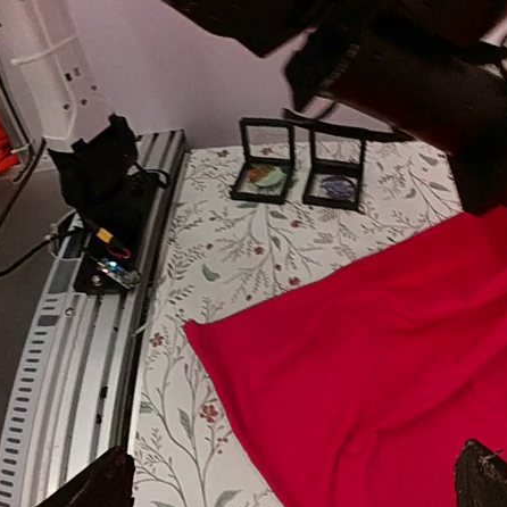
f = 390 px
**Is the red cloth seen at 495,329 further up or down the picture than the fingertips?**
The red cloth seen at 495,329 is further up in the picture.

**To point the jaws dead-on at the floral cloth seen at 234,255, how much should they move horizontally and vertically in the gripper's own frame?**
Shift 5.8 cm to the left and 7.4 cm down.

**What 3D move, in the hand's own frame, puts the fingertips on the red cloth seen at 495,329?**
Using the gripper's own axes, the move from the fingertips to the red cloth seen at 495,329 is 17.1 cm to the right, 7.9 cm down and 17.8 cm forward.

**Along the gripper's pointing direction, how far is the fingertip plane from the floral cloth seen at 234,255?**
About 32.2 cm along the axis.

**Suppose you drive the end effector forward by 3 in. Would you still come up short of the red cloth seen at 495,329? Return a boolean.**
true

